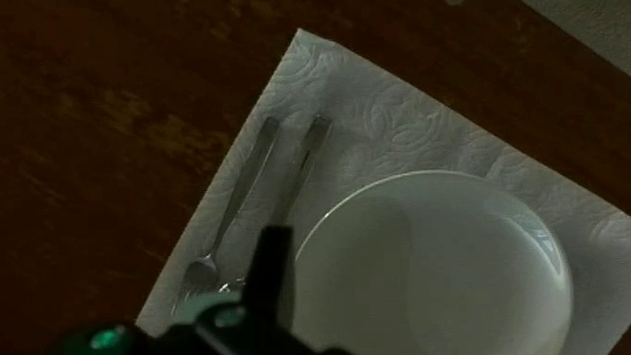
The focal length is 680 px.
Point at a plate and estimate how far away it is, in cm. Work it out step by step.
Pixel: (437, 280)
Edge pixels: (319, 222), (562, 344)
Span in pixels = √((562 − 319)² + (344 − 222)²) = 272 px
Physical span ≈ 22.1 cm
Depth = focal length × physical span / span in pixels = 680 × 22.1 / 272 = 55.3 cm
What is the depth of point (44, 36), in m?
0.494
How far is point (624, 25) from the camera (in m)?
1.239
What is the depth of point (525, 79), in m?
0.502
